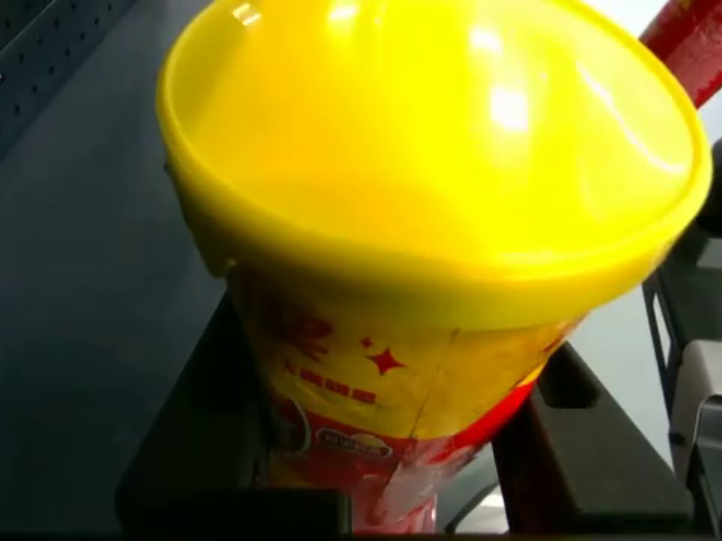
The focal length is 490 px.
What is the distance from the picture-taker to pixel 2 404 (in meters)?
0.23

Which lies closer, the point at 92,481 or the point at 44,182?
the point at 92,481

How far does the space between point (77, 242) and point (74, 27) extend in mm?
215

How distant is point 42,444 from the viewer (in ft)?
0.74

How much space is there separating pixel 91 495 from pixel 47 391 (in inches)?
2.36

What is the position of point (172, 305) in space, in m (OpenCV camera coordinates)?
(-0.108, 0.020, 0.275)

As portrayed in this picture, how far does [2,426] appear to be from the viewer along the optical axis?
0.744 feet

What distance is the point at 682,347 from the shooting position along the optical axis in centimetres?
44.0

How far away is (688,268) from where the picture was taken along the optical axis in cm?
48.6

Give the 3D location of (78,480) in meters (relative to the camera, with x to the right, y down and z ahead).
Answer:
(-0.129, 0.096, 0.217)

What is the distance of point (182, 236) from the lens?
304mm

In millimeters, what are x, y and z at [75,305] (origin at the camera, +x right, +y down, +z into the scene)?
(-161, 20, 269)

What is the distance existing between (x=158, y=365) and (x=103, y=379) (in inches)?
1.11

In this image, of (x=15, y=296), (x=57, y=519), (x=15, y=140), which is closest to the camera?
(x=57, y=519)

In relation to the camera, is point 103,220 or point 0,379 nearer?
point 0,379

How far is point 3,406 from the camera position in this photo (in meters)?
0.23

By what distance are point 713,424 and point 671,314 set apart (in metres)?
0.10

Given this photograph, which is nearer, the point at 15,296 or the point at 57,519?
the point at 57,519

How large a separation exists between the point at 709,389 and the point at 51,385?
0.46 metres

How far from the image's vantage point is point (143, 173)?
335 millimetres

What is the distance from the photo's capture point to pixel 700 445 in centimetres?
40.4

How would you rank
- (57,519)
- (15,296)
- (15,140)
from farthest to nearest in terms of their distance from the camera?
(15,140), (15,296), (57,519)

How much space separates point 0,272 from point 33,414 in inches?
3.81
